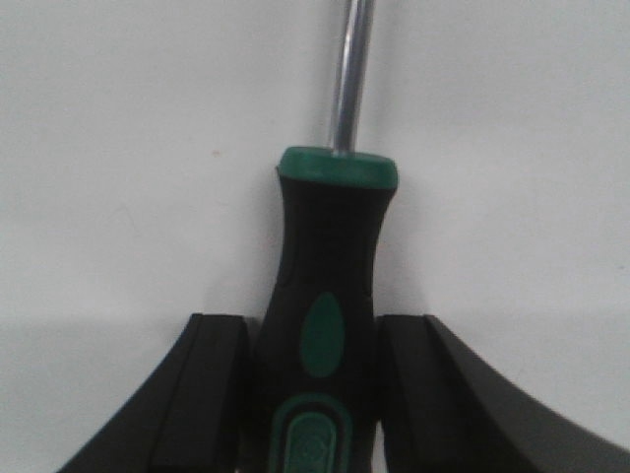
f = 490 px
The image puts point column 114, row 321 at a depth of 13.6 cm.
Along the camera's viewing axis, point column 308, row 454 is 9.9 cm out.
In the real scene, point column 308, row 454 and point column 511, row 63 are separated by 9.8 cm, point to point.
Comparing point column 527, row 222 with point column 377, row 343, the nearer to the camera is point column 377, row 343.
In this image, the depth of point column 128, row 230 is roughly 12.7 cm.
